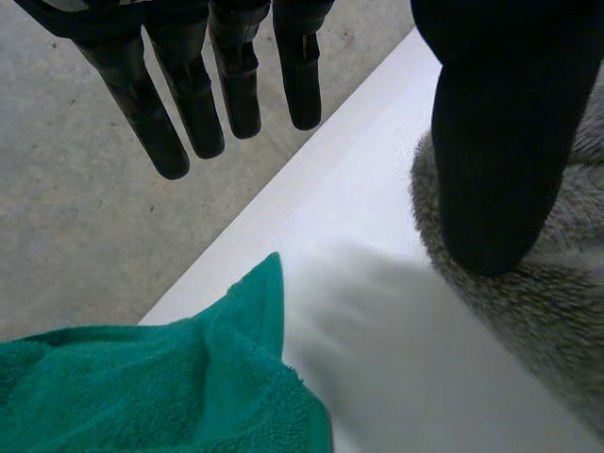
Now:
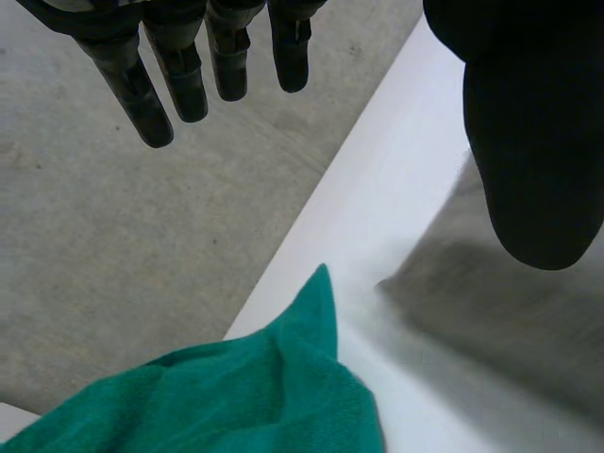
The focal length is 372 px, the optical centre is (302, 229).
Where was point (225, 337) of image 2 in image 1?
[141, 321]
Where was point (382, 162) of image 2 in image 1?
[362, 151]
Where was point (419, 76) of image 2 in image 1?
[414, 72]
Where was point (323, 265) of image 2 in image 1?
[275, 254]
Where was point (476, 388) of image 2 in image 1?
[481, 434]
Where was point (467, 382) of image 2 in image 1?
[467, 423]
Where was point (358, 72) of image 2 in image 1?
[346, 60]
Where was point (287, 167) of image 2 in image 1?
[251, 143]
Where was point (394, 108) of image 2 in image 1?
[381, 100]
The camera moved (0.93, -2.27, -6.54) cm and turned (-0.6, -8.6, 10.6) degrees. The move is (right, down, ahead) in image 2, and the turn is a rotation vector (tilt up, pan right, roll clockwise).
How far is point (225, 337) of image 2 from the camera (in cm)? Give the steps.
Match in image 1: (141, 321)
Lens distortion: small
Corrected for the turn = (141, 321) rotated by (0.6, 8.6, -10.6) degrees = (222, 334)
Shift in x = 222 - 225 = -3 px, too small to triangulate
Depth ≈ 63.0 cm
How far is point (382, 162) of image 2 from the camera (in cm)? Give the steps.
Match in image 1: (362, 151)
Lens distortion: small
Corrected for the turn = (362, 151) rotated by (0.6, 8.6, -10.6) degrees = (404, 129)
Shift in y = 129 - 162 = -33 px
Pixels from centre = 129 - 229 = -100 px
Depth = (focal length × move down - pixels from centre × move ahead) / shift = (372 × (-2.27) - (-100) × (-6.54)) / (-33) = (-844.44 - 654) / (-33) = -1498.44 / (-33) = 45.4 cm
